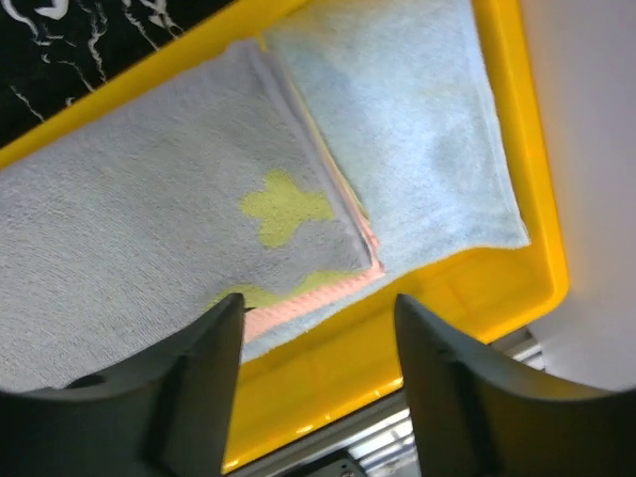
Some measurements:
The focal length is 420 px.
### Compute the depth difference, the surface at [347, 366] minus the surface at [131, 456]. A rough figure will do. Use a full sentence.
The distance from the camera to the surface at [347, 366] minus the distance to the surface at [131, 456] comes out to 24 cm.

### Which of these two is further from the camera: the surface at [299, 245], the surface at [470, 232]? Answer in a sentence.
Of the surface at [299, 245] and the surface at [470, 232], the more remote from the camera is the surface at [470, 232].

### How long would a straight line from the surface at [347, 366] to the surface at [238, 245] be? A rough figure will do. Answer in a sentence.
The surface at [347, 366] and the surface at [238, 245] sit about 16 cm from each other.

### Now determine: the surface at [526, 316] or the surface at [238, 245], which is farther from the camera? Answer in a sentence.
From the camera's viewpoint, the farther of the surface at [526, 316] and the surface at [238, 245] is the surface at [526, 316].

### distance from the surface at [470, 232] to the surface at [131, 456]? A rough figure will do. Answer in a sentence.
Going straight from the surface at [470, 232] to the surface at [131, 456] covers 25 cm.

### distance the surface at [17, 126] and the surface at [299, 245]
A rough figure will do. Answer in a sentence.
The straight-line distance between the surface at [17, 126] and the surface at [299, 245] is 16 cm.

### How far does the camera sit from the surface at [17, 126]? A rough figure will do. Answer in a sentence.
The camera sees the surface at [17, 126] at a depth of 22 cm.

